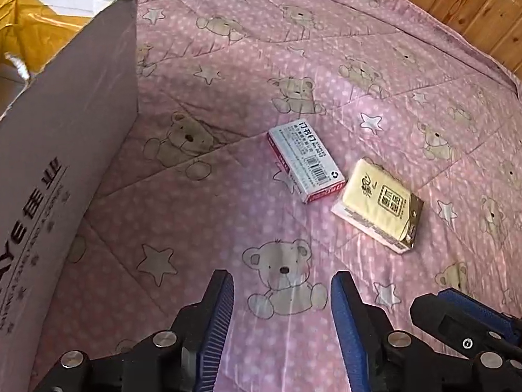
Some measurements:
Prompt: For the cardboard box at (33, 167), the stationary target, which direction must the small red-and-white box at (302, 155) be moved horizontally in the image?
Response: left

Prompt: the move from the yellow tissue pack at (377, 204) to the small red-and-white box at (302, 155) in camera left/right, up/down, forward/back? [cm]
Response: 6 cm to the left, 4 cm up and 1 cm forward

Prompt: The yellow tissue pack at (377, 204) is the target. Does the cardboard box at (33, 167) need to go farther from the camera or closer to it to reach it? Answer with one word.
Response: farther

